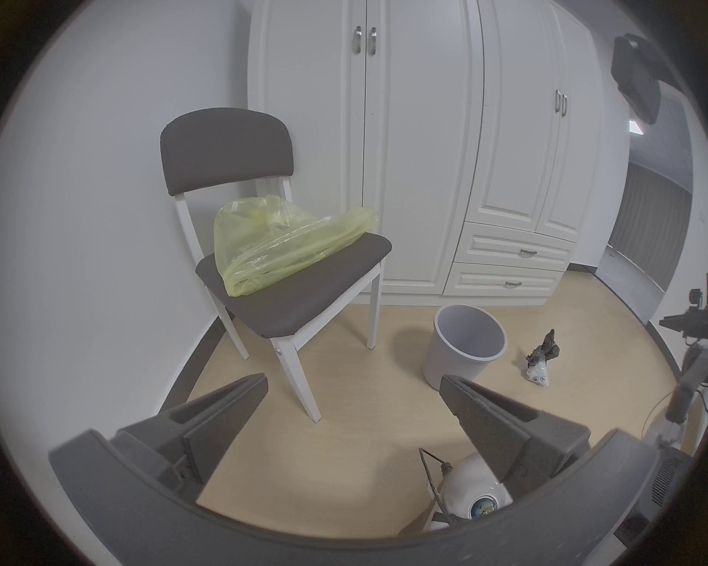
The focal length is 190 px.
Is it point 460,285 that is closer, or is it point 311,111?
point 311,111

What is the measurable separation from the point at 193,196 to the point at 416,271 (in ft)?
3.05

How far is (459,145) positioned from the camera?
0.51m

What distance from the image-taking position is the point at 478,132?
46.9 cm

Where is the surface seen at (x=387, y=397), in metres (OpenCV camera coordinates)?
(0.108, 0.369, 0.560)

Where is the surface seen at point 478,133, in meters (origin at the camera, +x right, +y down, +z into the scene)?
(0.421, -0.509, 0.470)

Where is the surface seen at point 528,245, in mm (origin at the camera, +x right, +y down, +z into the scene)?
(809, -176, 687)

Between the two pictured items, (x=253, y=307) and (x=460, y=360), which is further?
(x=460, y=360)

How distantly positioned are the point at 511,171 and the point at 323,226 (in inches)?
29.30

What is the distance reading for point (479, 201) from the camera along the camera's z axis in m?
0.61

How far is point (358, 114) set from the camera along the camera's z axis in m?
0.47

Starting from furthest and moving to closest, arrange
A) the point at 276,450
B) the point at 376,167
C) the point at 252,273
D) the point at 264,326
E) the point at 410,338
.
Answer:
the point at 410,338 → the point at 376,167 → the point at 276,450 → the point at 252,273 → the point at 264,326

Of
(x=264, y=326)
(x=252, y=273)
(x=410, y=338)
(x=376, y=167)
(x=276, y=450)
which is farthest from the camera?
(x=410, y=338)

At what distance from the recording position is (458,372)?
46.4 centimetres

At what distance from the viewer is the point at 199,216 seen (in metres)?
0.57

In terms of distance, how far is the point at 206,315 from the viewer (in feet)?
2.22

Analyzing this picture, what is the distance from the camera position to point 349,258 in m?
0.39

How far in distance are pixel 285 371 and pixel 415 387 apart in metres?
0.47

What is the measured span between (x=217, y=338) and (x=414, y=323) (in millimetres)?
889

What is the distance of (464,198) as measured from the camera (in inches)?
24.00

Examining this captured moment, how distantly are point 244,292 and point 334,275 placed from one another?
15.3 cm

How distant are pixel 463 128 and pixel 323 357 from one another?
950mm

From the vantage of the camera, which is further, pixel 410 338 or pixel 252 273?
pixel 410 338
